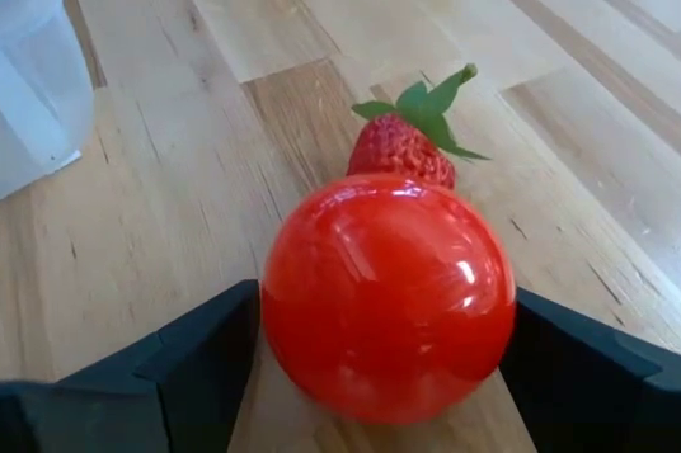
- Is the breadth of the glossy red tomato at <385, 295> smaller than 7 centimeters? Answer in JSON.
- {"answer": true}
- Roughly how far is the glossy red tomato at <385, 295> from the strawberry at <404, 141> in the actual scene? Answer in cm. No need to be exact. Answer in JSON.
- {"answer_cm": 5}
